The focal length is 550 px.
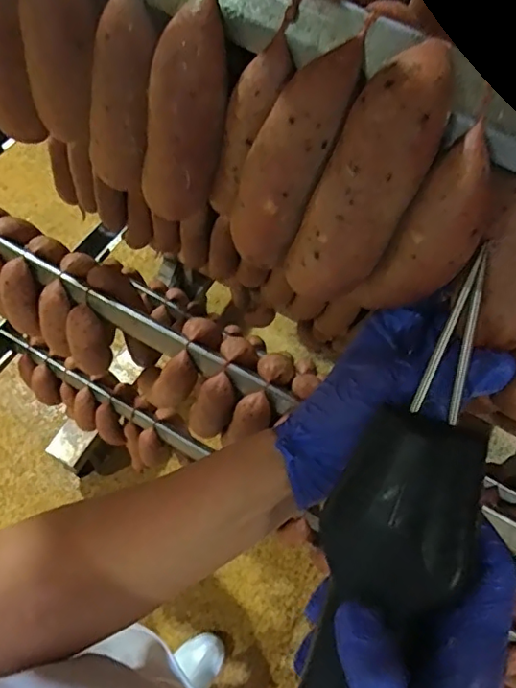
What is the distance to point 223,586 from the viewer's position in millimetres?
1263

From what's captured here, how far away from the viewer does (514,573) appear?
0.23 meters

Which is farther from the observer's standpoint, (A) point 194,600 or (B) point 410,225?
(A) point 194,600

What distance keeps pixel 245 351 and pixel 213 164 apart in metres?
0.25

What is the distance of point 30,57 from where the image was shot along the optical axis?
0.901 feet

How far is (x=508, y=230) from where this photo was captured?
23.3 centimetres

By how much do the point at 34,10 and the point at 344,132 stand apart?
0.522 feet

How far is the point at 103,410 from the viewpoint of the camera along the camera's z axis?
82.7cm

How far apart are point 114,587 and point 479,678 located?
0.580 feet

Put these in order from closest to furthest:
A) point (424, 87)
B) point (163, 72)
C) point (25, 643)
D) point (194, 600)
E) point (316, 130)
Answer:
1. point (424, 87)
2. point (316, 130)
3. point (163, 72)
4. point (25, 643)
5. point (194, 600)

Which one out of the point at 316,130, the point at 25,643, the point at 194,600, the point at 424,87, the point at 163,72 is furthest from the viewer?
the point at 194,600

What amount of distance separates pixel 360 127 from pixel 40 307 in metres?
0.41

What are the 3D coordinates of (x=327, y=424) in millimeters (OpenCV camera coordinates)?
(36, 42, 283)

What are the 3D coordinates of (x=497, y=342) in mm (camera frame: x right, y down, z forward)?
(109, -1, 250)

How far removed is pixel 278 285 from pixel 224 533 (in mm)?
387

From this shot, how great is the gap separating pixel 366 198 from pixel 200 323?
1.062ft

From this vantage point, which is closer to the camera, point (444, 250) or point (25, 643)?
point (444, 250)

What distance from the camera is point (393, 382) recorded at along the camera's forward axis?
26.6 centimetres

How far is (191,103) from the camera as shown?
0.24 m

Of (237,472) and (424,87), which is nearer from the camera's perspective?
(424,87)

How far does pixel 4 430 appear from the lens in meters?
1.37

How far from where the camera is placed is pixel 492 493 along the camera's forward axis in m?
0.79

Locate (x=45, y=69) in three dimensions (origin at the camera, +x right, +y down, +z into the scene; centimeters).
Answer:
(-10.7, -13.8, 27.7)
